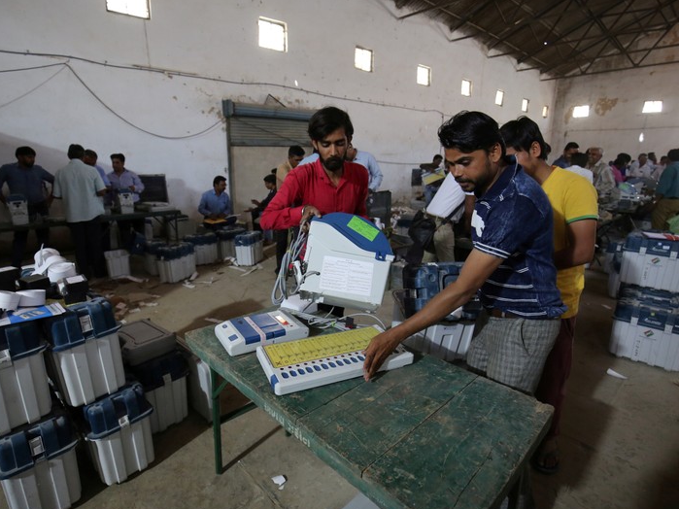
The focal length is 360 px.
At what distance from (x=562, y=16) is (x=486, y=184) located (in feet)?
45.1

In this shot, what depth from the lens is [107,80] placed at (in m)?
5.19

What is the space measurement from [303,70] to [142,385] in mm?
7141

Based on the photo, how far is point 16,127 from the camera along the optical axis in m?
4.59

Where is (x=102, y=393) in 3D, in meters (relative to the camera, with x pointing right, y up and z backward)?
(-1.16, -0.68, -1.72)

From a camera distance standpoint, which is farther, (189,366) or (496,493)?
(189,366)

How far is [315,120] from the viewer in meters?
1.65

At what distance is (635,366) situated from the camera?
10.2ft

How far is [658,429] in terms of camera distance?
237 cm

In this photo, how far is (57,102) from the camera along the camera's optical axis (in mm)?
4843

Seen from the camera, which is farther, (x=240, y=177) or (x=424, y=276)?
(x=240, y=177)

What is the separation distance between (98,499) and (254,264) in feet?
12.7

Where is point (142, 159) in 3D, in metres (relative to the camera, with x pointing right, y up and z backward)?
(-3.26, 1.56, -5.77)

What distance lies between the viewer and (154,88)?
566cm

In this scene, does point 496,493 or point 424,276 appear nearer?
point 496,493

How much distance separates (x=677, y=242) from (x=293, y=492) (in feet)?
13.0

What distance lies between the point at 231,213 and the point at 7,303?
5.57m

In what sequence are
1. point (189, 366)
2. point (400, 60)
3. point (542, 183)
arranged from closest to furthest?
point (542, 183), point (189, 366), point (400, 60)

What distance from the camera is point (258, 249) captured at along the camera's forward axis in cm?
553

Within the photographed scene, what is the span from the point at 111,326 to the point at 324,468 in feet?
4.36

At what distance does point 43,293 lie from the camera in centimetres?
153

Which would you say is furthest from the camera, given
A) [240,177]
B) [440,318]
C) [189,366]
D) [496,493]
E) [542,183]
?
[240,177]

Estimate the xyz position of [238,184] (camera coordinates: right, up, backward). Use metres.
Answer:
(-1.99, 1.38, -6.96)
